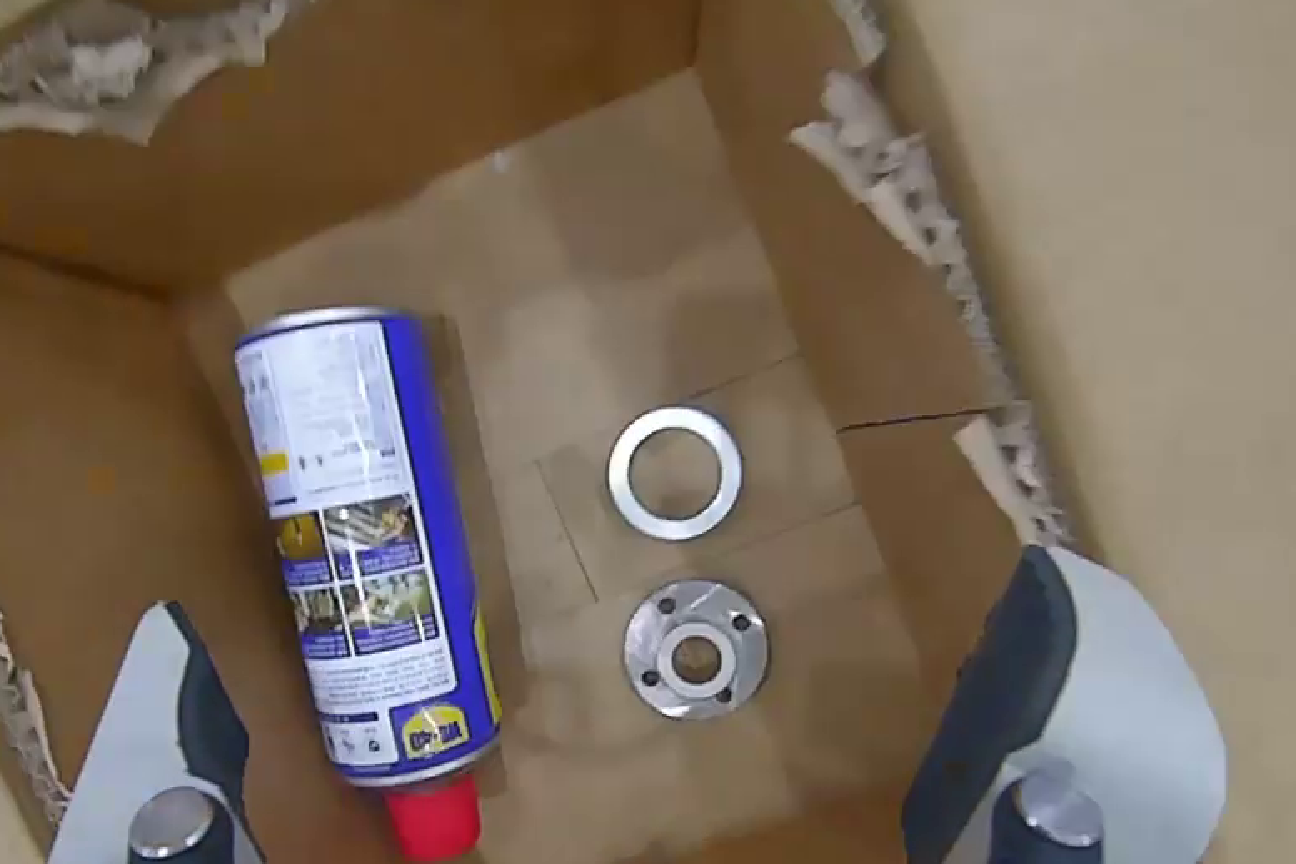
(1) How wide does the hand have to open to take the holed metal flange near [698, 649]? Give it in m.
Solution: 0.057 m
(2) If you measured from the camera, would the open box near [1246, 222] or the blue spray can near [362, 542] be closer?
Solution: the open box
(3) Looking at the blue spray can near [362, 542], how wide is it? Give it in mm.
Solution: 60 mm
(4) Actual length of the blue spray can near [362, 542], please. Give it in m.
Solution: 0.194 m
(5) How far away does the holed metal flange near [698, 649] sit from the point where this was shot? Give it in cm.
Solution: 32.2 cm
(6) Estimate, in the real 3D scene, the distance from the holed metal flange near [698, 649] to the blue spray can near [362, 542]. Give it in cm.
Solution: 13.5 cm
